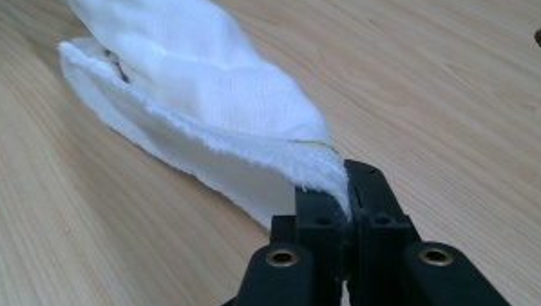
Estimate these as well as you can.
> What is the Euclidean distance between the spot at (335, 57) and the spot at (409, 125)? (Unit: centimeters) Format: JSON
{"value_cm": 8.0}
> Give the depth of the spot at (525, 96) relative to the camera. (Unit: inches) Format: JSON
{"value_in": 10.0}
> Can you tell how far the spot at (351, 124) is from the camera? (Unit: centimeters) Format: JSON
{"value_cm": 23.8}
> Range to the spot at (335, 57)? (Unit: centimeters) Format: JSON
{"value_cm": 28.2}
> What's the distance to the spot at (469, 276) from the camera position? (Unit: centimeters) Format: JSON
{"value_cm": 6.1}
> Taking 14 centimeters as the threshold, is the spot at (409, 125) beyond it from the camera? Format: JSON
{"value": true}
